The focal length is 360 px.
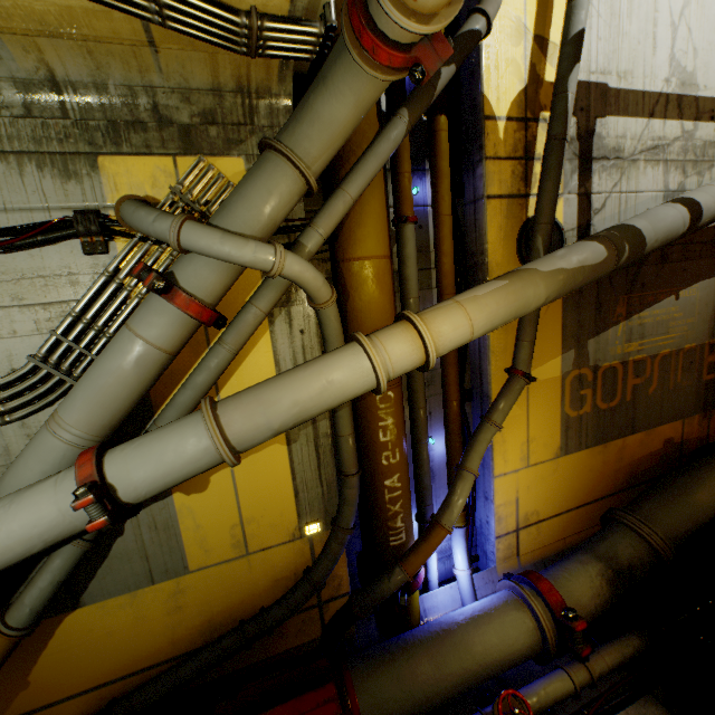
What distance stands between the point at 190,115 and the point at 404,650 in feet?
20.5

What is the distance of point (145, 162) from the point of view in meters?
3.43

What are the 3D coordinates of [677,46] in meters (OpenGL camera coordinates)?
(4.77, 4.64, -5.33)

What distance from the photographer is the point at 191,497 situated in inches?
160

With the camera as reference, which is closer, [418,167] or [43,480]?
[43,480]

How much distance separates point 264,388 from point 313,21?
9.67 feet

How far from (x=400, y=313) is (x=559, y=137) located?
315cm

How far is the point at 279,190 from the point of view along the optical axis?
3.18 metres

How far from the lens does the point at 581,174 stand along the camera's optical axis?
5125 millimetres

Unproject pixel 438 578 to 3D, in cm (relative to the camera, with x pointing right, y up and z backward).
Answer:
(136, -372, -602)

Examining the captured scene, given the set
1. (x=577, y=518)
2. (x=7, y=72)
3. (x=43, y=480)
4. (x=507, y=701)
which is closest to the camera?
(x=43, y=480)

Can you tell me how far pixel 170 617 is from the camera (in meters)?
4.19

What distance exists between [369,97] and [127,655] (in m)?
6.28

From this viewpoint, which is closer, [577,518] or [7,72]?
[7,72]

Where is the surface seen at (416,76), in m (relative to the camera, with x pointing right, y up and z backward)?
(0.41, 1.96, -2.49)

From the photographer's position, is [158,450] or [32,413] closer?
[158,450]

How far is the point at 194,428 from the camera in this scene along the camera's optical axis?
2848 millimetres

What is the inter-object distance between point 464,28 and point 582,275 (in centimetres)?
296

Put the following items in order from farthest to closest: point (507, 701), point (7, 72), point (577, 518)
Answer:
point (577, 518) → point (507, 701) → point (7, 72)

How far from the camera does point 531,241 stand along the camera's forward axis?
4.66 metres

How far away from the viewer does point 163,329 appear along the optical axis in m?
3.04

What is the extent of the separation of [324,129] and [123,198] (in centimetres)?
188

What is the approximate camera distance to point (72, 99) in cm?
315
